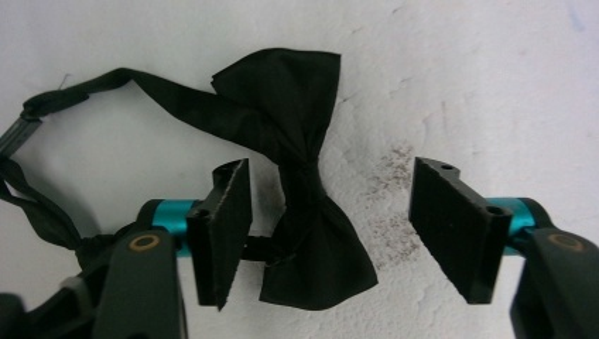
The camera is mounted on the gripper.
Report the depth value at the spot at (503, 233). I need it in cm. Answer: 6.7
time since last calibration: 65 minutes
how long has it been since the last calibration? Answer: it's been 65 minutes since the last calibration.
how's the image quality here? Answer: it's a bit soft and grainy, but the main things are still easy to make out.
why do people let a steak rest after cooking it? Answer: resting helps the meat hold on to its juices when you cut it.
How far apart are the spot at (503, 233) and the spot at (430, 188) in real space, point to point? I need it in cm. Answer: 2.6
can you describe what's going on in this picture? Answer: a black bow tie with its neck strap is lying on a whitish surface that has some dark smudges on it. two black gripper jaws with teal parts reach in from the lower left and right, and the left one overlaps part of the tie.
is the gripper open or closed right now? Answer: the gripper is open, with a clear gap between its two jaws.
